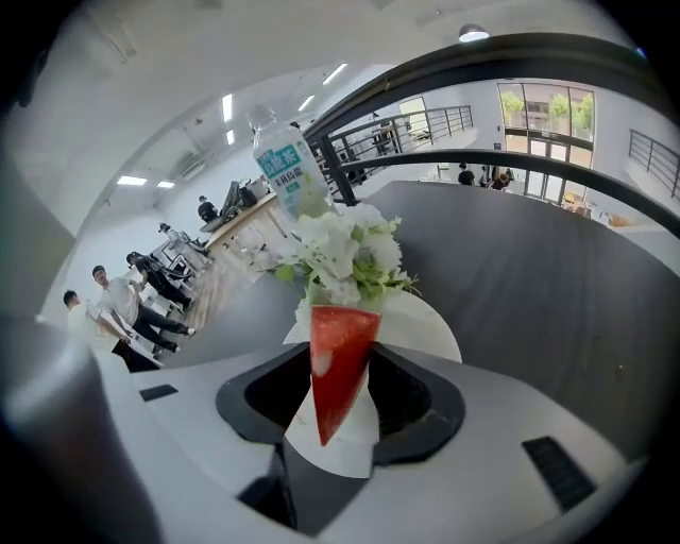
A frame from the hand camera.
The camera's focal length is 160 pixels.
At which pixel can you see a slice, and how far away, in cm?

column 338, row 356, 8.1 centimetres

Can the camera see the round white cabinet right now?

no

